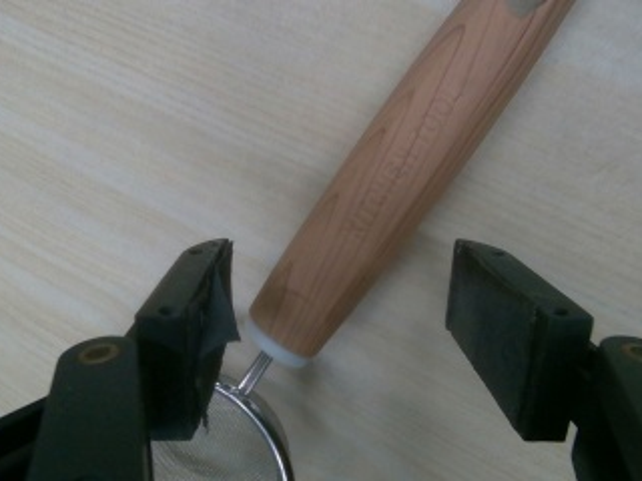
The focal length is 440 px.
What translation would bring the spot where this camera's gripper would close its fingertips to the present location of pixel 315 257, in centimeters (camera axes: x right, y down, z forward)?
(-0.5, -0.2, 0.1)

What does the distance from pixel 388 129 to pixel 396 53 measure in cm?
2.5

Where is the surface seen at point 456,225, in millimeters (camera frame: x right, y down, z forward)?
(38, -4, 124)

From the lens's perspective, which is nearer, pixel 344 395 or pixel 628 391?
pixel 628 391

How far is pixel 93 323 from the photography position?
15.6cm

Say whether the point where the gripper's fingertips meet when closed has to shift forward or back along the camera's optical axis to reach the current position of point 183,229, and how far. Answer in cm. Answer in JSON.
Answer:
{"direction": "forward", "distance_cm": 2.8}

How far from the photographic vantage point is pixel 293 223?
13.3cm

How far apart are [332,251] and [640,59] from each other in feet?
0.285

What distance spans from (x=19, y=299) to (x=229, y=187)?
0.099 metres

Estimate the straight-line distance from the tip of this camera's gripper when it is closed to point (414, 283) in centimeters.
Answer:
3.0

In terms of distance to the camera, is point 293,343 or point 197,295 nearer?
point 197,295

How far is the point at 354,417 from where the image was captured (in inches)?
5.62

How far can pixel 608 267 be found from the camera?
11.8cm

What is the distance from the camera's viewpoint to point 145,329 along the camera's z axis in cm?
6.7

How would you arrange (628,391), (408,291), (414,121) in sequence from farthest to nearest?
(408,291)
(414,121)
(628,391)

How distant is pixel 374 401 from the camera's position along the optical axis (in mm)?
140

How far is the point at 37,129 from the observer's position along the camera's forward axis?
0.472 ft

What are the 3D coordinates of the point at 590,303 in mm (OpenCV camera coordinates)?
(73, 17, 121)

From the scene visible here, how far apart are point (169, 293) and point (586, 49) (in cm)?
11.2

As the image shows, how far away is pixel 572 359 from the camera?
0.070 meters

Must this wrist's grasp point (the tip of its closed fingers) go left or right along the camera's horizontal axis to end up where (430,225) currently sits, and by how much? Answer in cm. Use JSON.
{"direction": "right", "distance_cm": 2.7}

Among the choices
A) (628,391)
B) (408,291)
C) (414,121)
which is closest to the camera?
(628,391)

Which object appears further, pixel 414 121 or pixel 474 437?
pixel 474 437

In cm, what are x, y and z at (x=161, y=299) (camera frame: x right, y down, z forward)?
(-2.7, 1.0, 7.2)

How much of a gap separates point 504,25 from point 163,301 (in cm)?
9.3

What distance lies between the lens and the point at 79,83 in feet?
0.450
